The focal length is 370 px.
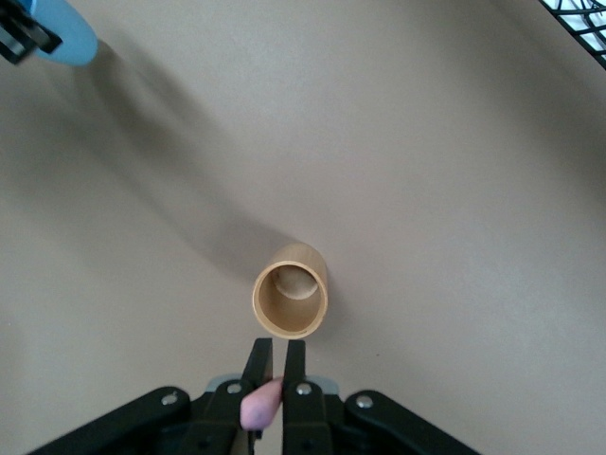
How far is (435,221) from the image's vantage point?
0.485 meters

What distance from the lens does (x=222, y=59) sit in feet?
1.537

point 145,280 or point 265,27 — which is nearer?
point 265,27

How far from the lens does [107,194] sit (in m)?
0.497

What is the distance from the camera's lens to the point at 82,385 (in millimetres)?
535

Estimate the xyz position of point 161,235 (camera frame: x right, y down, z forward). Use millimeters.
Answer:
(-197, 9, 501)

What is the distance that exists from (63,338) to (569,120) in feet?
2.466

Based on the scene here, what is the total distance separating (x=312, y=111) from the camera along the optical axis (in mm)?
473

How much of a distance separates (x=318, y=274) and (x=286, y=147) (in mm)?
186

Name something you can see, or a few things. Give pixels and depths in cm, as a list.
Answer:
- blue cup [68,33]: 38.3 cm
- chopstick [260,403]: 11.1 cm
- upright brown cup [291,289]: 48.7 cm

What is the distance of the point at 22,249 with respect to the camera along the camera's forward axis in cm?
51.1

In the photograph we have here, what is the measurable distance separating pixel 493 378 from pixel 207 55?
0.585 m

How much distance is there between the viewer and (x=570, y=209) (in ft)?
1.565

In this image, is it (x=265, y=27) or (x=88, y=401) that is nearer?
(x=265, y=27)

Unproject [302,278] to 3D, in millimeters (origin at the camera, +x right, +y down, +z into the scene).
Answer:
(-4, 65, 484)

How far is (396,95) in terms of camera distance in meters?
0.467

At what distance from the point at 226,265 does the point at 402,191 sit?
25.7cm

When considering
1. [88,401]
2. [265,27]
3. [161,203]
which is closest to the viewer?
[265,27]
